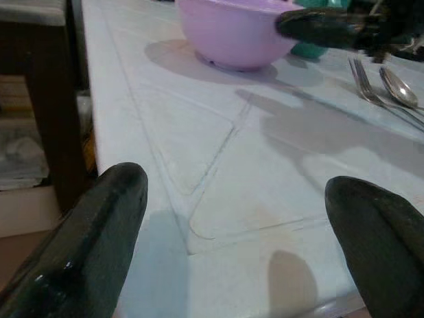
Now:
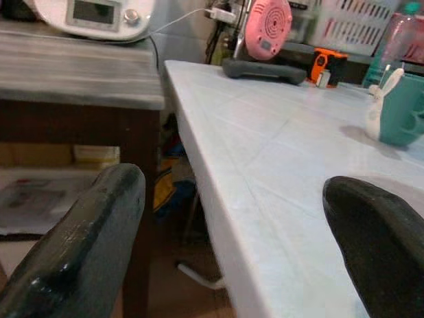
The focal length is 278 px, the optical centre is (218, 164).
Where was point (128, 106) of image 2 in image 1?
[21, 20]
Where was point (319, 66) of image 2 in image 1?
out of view
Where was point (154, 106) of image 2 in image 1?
[51, 20]
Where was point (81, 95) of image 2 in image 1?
out of view
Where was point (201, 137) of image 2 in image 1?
[98, 42]
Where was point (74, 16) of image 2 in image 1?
out of view
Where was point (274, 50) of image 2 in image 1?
out of view
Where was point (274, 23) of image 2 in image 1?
out of view
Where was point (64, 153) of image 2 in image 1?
out of view
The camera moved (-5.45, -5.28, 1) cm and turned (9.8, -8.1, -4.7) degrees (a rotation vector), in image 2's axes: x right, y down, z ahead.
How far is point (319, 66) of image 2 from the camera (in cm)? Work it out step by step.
In image 1: out of view, so can't triangulate
Depth by eye ≈ 71.8 cm
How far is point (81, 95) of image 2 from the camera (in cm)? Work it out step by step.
In image 1: out of view, so can't triangulate
Depth by eye ≈ 37.5 cm
